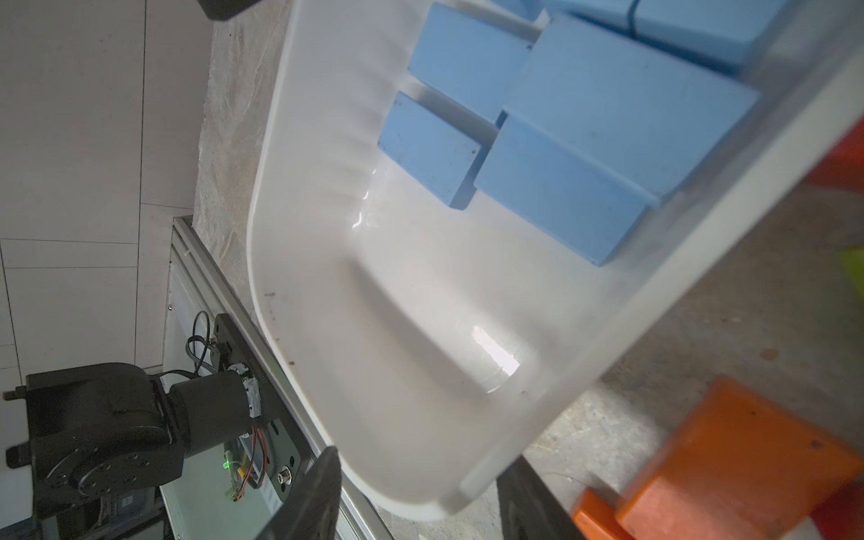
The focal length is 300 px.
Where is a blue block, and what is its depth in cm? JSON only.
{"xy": [640, 111], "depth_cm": 8.9}
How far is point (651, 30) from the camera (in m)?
0.09
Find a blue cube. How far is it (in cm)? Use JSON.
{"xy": [430, 149], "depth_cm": 14.3}
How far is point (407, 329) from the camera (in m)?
0.19
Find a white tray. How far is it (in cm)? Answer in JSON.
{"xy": [439, 325], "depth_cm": 17.3}
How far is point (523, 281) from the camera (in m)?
0.14
